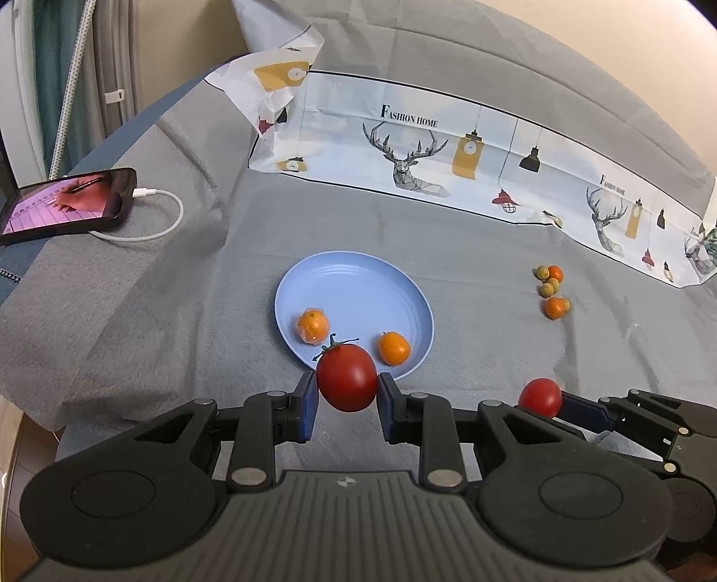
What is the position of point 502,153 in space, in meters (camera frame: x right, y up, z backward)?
(0.354, 0.338, -0.660)

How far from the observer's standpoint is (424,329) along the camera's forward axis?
1.335 ft

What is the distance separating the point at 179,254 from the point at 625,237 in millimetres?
1093

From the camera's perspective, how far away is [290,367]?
0.352 metres

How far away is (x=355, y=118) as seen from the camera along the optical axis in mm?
630

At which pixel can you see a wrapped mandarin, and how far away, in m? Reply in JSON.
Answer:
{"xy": [313, 326], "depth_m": 0.353}

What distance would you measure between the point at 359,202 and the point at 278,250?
19.0cm

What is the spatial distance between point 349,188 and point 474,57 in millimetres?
406

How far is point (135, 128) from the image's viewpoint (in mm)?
308

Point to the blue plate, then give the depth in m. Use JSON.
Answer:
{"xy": [359, 277], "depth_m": 0.448}

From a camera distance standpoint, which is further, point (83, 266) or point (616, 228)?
point (616, 228)

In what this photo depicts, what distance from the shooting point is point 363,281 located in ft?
1.461

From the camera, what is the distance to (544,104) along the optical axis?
56.9 centimetres

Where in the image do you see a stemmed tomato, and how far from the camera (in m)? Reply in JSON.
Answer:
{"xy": [346, 378], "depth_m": 0.134}

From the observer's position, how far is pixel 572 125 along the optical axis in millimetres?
587

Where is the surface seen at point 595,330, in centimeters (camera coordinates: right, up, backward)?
(45.1, -5.6, -48.9)

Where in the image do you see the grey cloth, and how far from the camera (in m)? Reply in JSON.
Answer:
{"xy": [179, 313], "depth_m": 0.312}

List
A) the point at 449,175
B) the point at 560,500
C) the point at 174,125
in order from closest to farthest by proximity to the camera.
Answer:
the point at 560,500
the point at 174,125
the point at 449,175

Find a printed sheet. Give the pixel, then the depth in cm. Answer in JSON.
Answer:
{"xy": [448, 147], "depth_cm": 66.6}

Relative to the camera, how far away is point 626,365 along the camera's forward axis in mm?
451

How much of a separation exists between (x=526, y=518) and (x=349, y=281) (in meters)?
0.403

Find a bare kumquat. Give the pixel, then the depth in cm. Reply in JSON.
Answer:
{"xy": [393, 348], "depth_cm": 36.8}

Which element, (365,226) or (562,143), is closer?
(365,226)
